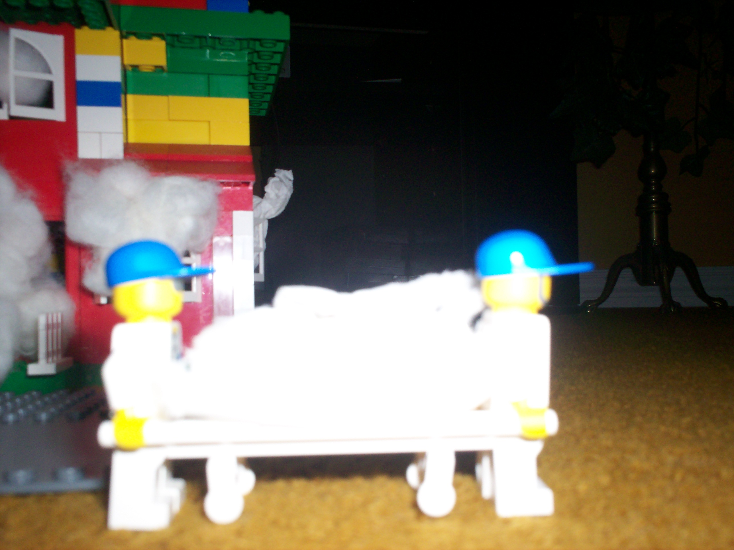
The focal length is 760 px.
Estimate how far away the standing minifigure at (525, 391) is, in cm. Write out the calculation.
Endpoints: (534, 233), (534, 515)
True span ≈ 4.3 cm
Span in pixels = 515 − 233 = 282 px
Distance = focal length × true span / span in pixels = 760 × 4.3 / 282 = 11.6 cm
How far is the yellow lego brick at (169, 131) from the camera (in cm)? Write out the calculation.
Endpoints: (127, 131), (209, 133)
True span ≈ 3.4 cm
Span in pixels = √((209 − 127)² + (133 − 131)²) = 82 px
Distance = focal length × true span / span in pixels = 760 × 3.4 / 82 = 31.5 cm
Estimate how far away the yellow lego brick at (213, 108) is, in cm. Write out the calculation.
Endpoints: (169, 108), (248, 109)
True span ≈ 3.3 cm
Span in pixels = √((248 − 169)² + (109 − 108)²) = 79 px
Distance = focal length × true span / span in pixels = 760 × 3.3 / 79 = 31.7 cm
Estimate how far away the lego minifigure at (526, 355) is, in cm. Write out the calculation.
Endpoints: (533, 233), (533, 515)
True span ≈ 4.3 cm
Span in pixels = 515 − 233 = 282 px
Distance = focal length × true span / span in pixels = 760 × 4.3 / 282 = 11.6 cm
